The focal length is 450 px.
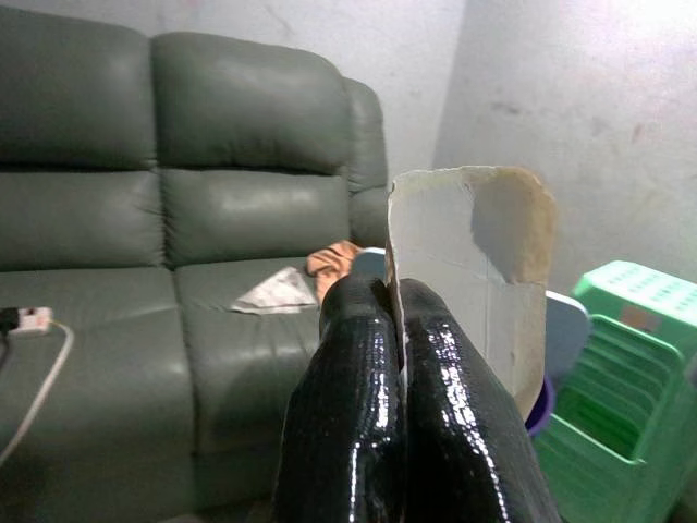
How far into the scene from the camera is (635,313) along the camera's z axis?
0.83 meters

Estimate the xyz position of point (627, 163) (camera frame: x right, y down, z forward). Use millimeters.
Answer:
(706, -252, 1130)

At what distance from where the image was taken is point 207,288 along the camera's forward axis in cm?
95.1

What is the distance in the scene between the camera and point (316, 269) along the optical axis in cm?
105.4

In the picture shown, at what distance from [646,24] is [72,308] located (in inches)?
57.10

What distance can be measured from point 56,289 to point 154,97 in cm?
49.7

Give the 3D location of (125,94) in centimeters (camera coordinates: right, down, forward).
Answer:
(-52.8, -38.4, 99.8)

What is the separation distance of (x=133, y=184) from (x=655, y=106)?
1281 mm

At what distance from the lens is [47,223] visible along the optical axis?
36.56 inches

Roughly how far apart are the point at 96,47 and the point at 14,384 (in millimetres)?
756

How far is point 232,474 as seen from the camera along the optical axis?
832 millimetres

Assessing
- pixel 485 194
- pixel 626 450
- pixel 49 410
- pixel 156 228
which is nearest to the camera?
pixel 485 194

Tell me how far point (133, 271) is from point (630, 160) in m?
1.25

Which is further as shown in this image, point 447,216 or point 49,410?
point 49,410

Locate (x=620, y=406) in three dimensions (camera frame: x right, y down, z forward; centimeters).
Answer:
(52.0, 28.6, 85.6)

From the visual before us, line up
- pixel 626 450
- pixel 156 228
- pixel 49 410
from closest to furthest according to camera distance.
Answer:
pixel 49 410
pixel 626 450
pixel 156 228

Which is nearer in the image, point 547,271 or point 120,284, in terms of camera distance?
point 547,271

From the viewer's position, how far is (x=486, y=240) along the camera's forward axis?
12.8cm

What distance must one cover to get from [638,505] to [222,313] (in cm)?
89.0

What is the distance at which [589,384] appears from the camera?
2.921 ft

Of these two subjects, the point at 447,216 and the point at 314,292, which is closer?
the point at 447,216

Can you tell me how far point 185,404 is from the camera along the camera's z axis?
0.71m

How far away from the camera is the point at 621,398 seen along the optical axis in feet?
2.80
